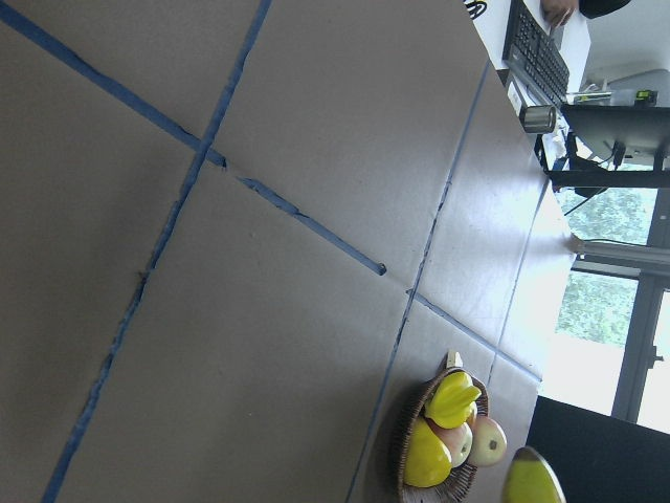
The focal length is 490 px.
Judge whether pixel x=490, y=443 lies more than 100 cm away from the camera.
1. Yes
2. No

2.

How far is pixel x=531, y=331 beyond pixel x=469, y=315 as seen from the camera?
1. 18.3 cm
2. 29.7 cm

2.

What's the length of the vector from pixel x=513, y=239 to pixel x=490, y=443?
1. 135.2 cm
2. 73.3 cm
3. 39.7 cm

3.

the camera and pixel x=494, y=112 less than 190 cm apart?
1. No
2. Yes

2.

